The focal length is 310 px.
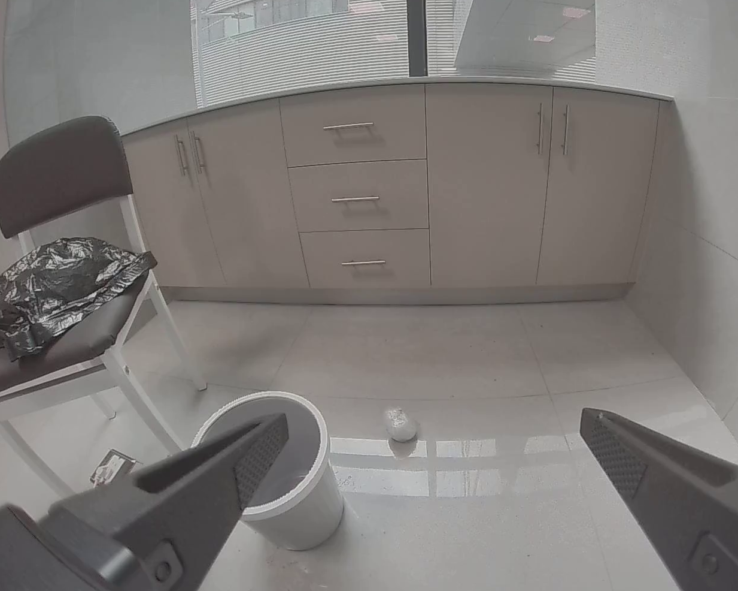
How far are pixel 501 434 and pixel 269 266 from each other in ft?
3.118

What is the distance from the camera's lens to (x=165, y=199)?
1101 millimetres

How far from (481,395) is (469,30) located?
138.4cm

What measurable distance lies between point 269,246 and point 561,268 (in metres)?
1.045

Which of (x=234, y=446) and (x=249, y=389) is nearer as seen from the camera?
(x=234, y=446)

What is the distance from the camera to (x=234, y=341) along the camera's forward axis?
1136 mm

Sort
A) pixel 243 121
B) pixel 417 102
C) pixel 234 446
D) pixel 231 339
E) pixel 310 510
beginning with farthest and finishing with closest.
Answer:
1. pixel 231 339
2. pixel 243 121
3. pixel 417 102
4. pixel 310 510
5. pixel 234 446

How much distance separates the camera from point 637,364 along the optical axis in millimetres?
721

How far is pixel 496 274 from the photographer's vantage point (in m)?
0.996

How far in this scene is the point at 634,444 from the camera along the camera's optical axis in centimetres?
5.7

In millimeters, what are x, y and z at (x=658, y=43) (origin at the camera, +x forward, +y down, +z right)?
(513, -803, 896)

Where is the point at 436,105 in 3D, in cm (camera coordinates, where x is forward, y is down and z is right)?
(75.9, -53.1, 17.6)

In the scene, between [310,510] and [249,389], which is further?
[249,389]

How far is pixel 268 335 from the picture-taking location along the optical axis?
115.0cm

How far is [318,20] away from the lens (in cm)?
108.0

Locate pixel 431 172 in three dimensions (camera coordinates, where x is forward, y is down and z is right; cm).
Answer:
(86.5, -36.6, 17.9)

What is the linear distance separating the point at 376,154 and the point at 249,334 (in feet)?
2.601

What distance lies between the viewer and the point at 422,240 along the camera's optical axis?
0.986m

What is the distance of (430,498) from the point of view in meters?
0.576

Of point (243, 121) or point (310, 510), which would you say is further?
point (243, 121)

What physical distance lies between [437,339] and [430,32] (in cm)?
122.2

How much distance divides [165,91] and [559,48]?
1834 millimetres

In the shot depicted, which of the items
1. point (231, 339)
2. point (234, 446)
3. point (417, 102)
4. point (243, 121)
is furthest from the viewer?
point (231, 339)
